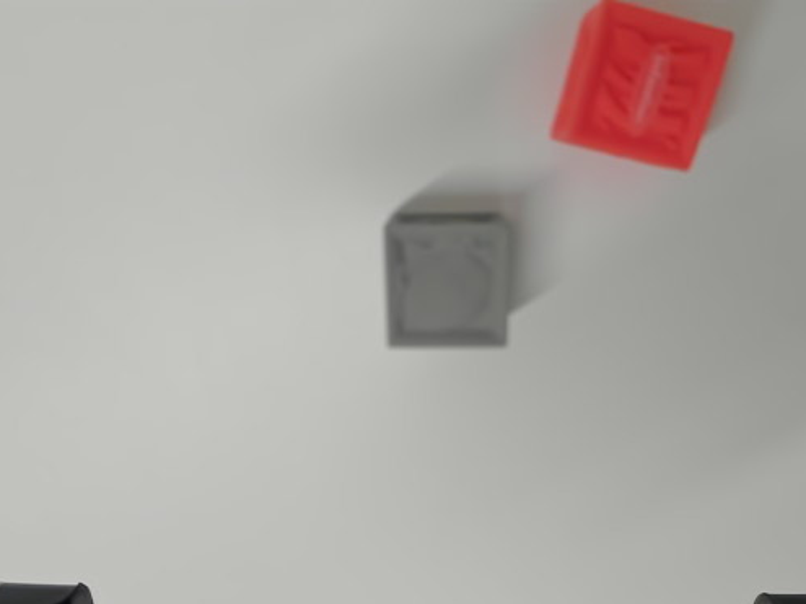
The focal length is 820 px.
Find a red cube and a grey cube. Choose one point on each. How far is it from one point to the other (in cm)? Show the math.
Red cube: pixel (645, 74), depth ≈ 33.3 cm
Grey cube: pixel (450, 267), depth ≈ 35.7 cm
Gap across the image ≈ 10.7 cm
Depth gap = 35.7 - 33.3 = 2.4 cm
Total distance = √(gap across the image² + depth gap²) = √(10.7² + 2.4²) = 11.0 cm
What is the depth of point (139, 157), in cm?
39.5
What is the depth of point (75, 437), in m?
0.437
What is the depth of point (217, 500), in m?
0.447
